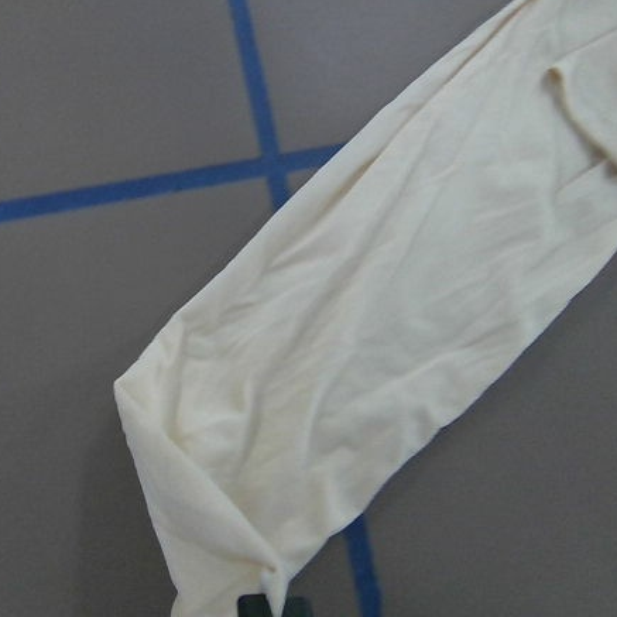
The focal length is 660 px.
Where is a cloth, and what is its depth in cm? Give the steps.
Position in the image: (401, 281)
Edges: (319, 171), (511, 362)
Span in the image = √((511 - 319)² + (362 - 171)²) = 271 px
Actual span ≈ 12.6 cm
Distance = focal length × actual span / span in the image = 660 × 12.6 / 271 = 30.7 cm
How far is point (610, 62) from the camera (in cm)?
33.6
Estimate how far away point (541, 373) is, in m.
0.322
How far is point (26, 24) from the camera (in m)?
0.338
